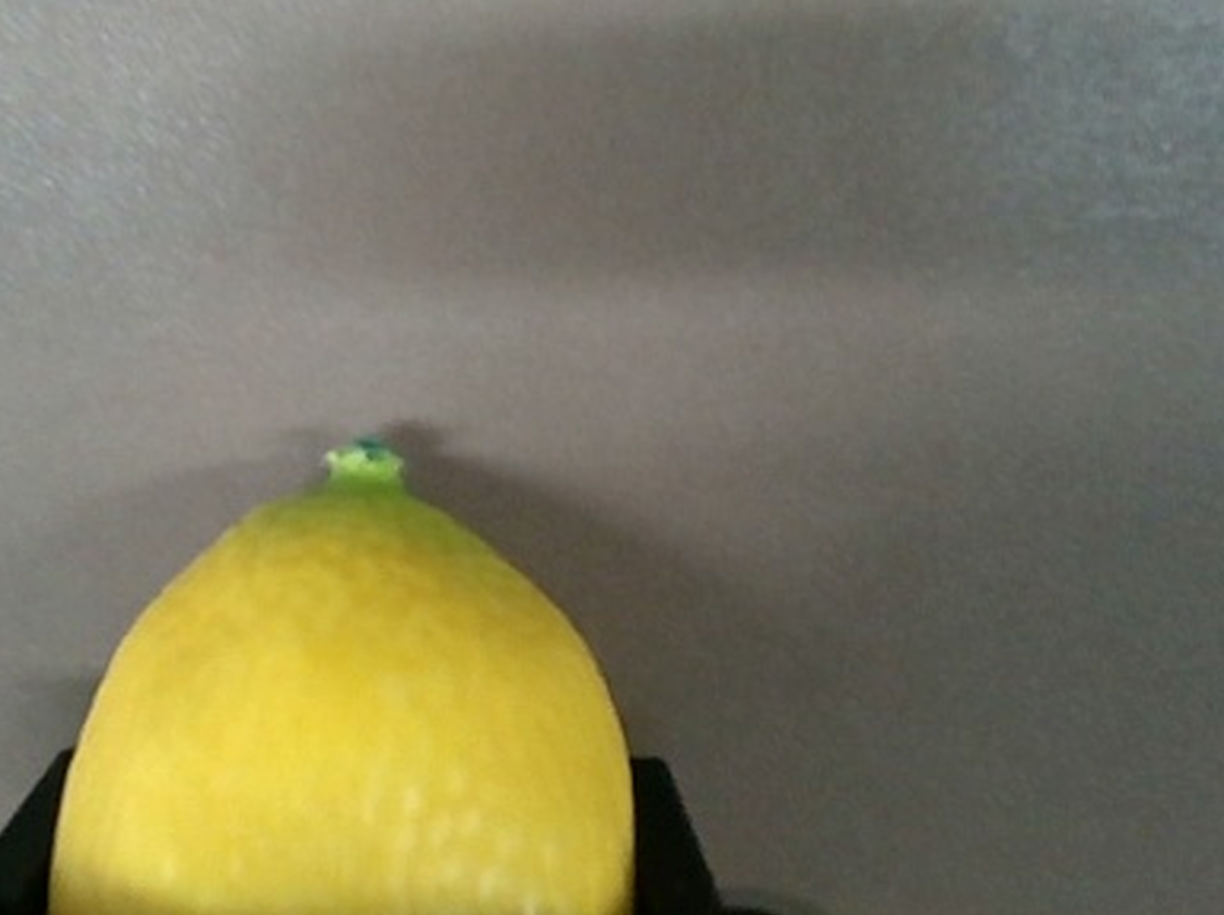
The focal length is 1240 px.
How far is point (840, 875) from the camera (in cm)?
16.3
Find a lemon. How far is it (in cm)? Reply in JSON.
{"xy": [341, 894], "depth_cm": 10.1}
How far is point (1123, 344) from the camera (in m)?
0.148
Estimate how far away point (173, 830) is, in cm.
10.5
